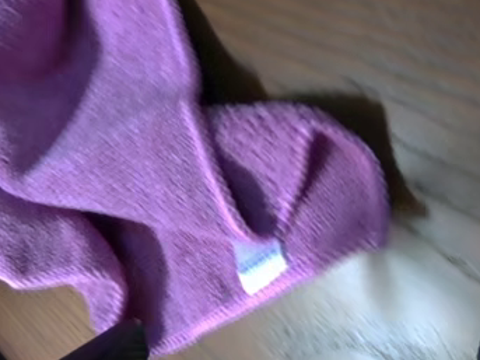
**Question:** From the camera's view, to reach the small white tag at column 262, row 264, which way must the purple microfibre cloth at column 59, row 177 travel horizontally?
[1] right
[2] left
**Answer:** 1

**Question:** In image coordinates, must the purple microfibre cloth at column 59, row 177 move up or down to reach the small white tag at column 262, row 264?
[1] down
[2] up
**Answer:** 1

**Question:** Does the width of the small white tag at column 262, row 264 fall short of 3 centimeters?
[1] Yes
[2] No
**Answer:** 1

